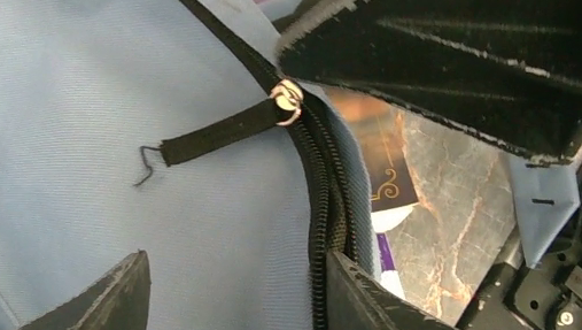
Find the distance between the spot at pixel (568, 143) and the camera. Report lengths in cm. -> 12
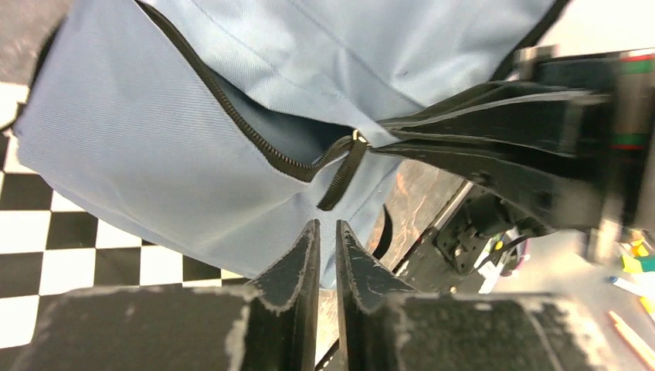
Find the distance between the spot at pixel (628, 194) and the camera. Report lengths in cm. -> 12
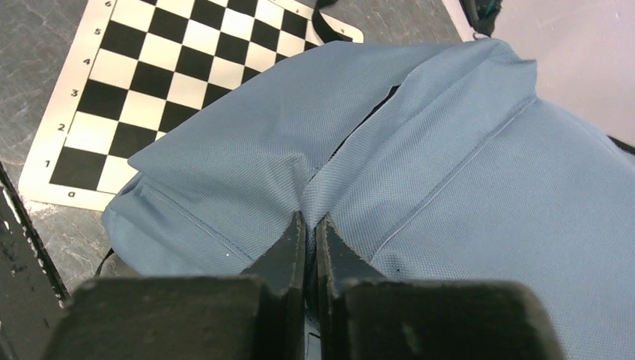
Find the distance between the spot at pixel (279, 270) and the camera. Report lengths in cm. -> 8
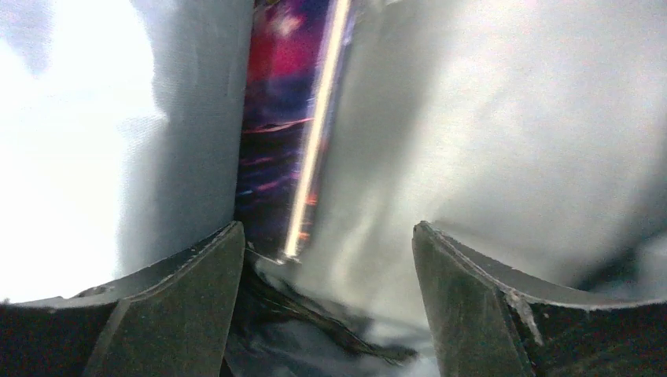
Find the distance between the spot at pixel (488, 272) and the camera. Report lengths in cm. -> 9
